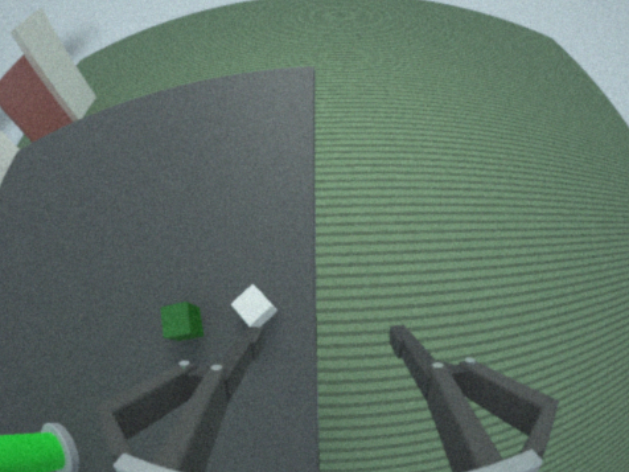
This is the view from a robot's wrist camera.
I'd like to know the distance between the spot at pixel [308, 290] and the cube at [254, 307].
6.6 cm.

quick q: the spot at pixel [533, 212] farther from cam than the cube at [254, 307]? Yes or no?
Yes.

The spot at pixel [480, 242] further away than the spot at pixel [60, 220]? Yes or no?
Yes.

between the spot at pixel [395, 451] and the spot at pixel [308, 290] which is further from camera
The spot at pixel [395, 451].

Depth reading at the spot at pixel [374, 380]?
102.0 cm.

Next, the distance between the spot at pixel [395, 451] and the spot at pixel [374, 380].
35.1 cm.

